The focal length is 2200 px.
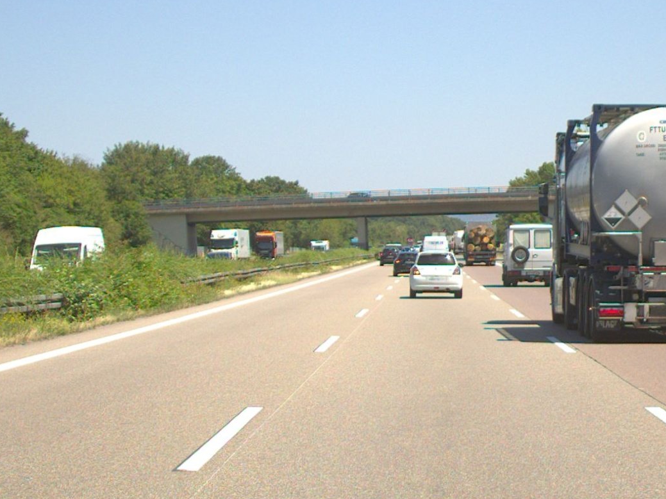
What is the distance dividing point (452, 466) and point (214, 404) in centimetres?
586

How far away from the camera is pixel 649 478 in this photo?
571 inches

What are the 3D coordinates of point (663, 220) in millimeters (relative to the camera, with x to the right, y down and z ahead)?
(5199, -460, 34346)

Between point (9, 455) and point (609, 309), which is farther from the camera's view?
point (609, 309)

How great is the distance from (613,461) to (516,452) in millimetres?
899

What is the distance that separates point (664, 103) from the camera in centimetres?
3529

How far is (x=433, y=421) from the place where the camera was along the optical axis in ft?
63.3

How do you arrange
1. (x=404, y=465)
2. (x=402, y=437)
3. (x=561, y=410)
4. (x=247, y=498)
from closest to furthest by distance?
(x=247, y=498), (x=404, y=465), (x=402, y=437), (x=561, y=410)

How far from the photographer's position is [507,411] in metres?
20.3

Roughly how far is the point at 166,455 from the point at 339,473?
5.79 feet

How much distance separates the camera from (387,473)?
1481 centimetres

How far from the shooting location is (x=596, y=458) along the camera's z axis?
15.8m

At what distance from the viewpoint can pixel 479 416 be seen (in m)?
19.7

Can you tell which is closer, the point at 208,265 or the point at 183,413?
the point at 183,413

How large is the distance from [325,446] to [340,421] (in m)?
2.29

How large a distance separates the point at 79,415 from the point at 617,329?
16223 millimetres

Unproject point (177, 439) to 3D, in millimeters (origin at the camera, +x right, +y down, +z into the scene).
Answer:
(-1221, 1487, 17334)

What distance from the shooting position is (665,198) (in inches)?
1350

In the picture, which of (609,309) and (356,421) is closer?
(356,421)

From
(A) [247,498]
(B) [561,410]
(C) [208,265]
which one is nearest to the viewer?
(A) [247,498]

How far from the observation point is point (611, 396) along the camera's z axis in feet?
73.1

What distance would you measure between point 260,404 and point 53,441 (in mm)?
3936

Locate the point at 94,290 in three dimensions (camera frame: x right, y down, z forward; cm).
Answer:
(-513, 89, 4766)
